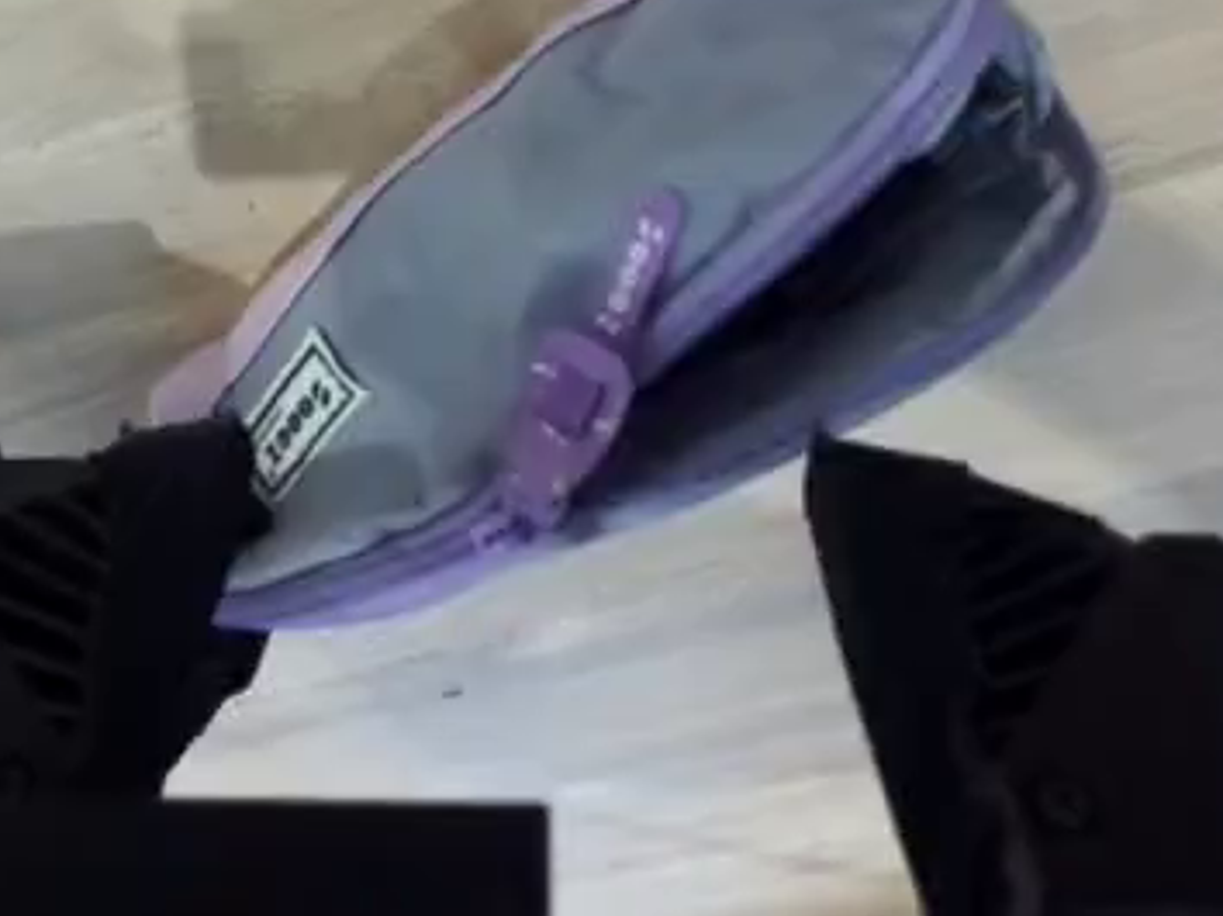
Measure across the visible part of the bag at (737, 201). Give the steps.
Physical size ≈ 17.7 cm
Endpoints: (273, 530), (1009, 9)
Size in pixels = √((1009 − 273)² + (530 − 9)²) = 902 px
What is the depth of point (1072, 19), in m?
0.287
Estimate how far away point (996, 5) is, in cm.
20.6
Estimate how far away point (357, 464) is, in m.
0.264
